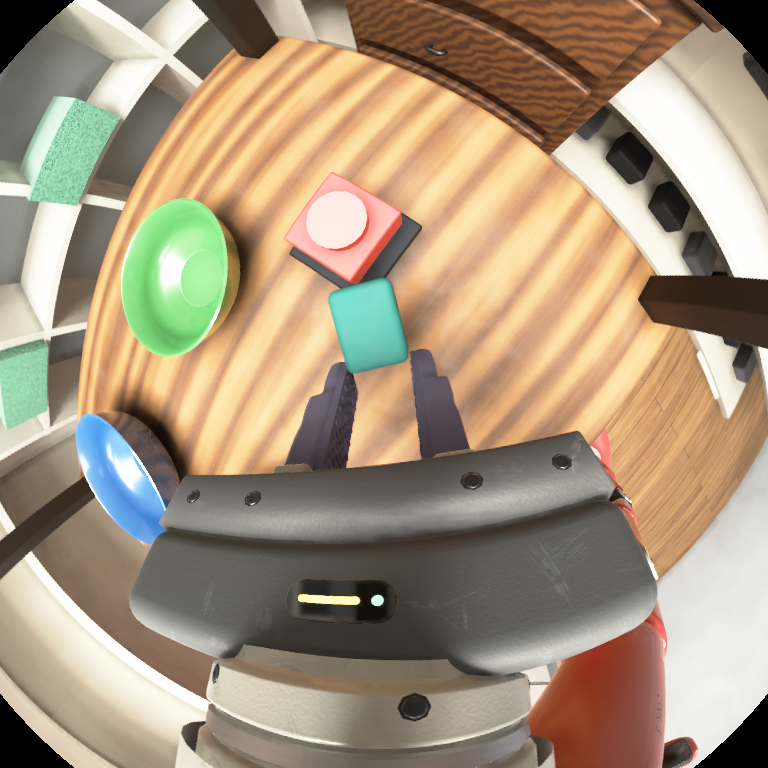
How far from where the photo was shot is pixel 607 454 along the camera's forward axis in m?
0.614

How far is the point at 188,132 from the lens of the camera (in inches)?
7.37

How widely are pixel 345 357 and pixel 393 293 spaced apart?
3.6 centimetres

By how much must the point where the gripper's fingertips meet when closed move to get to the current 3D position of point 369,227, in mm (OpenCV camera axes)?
(-8, -87, 7)

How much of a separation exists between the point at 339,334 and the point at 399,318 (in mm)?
28

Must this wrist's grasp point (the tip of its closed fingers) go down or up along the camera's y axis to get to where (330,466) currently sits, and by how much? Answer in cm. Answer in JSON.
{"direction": "down", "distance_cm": 3.3}

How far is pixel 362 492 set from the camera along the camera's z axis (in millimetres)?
60

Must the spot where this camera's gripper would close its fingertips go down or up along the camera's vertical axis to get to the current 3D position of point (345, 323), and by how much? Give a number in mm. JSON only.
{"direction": "up", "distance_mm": 21}

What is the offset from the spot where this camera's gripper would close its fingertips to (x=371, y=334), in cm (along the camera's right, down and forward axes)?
(-0.5, -1.6, -2.2)

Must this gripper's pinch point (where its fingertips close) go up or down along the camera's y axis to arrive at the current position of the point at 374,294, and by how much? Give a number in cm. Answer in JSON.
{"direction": "up", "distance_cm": 3.3}

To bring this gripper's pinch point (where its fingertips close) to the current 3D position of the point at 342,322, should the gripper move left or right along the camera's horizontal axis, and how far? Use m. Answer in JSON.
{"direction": "left", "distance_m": 0.018}

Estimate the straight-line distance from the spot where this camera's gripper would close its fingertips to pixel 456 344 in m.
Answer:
0.104

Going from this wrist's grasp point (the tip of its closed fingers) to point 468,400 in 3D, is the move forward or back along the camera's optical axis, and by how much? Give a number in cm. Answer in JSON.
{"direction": "forward", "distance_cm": 9.3}

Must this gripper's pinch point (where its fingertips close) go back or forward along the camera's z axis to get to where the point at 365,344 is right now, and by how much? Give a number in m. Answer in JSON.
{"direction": "back", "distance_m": 0.021}

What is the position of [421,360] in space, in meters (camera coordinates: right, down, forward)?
(0.017, -0.011, 0.133)

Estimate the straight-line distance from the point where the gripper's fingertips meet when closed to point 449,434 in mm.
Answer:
71

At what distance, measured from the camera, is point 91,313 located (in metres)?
0.253

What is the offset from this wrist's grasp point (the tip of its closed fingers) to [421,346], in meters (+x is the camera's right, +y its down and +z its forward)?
(0.031, -0.024, 0.084)

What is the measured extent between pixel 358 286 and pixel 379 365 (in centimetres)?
3.7

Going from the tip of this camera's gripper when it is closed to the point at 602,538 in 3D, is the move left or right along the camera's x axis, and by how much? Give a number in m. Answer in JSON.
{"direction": "right", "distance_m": 0.038}
